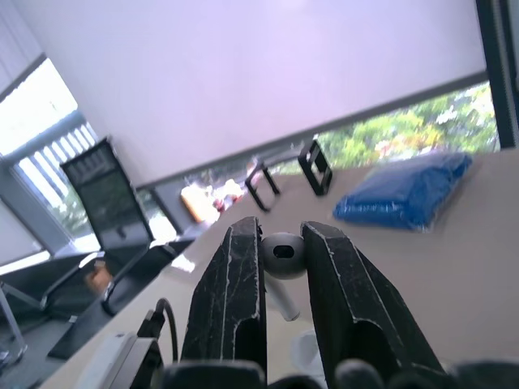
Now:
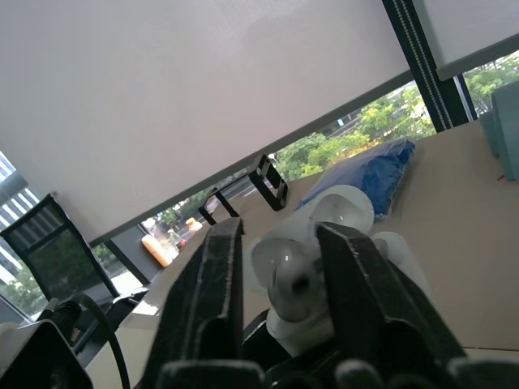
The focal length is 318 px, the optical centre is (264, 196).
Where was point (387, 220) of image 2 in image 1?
[427, 233]
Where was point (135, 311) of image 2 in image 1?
[172, 264]
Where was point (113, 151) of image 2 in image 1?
[168, 106]
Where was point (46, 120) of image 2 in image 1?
[110, 65]
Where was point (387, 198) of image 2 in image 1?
[432, 211]
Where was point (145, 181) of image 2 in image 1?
[193, 138]
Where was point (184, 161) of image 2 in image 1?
[234, 126]
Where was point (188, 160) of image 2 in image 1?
[238, 126]
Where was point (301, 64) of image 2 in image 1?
[369, 48]
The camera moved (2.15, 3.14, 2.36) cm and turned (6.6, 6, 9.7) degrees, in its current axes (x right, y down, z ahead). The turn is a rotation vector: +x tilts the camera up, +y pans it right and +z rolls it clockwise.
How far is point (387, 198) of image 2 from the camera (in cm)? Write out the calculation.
Match in image 1: (432, 211)
Lens distortion: small
Corrected for the turn = (432, 211) rotated by (-6.6, -6, -9.7) degrees = (396, 222)
Disparity in y = 222 - 198 = 24 px
Pixels from centre = 222 - 196 = 26 px
Depth = (focal length · move down - pixels from centre · move ahead) / disparity = (318 · 3.14 - 26 · 2.36) / 24 = (998.52 - 61.36) / 24 = 937.16 / 24 = 39.0 cm
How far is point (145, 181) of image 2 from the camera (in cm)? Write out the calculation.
Match in image 1: (193, 138)
Lens distortion: small
Corrected for the turn = (193, 138) rotated by (-6.6, -6, -9.7) degrees = (152, 190)
Disparity in y = 190 - 181 = 9 px, too small to triangulate
Estimated depth ≈ 113.2 cm
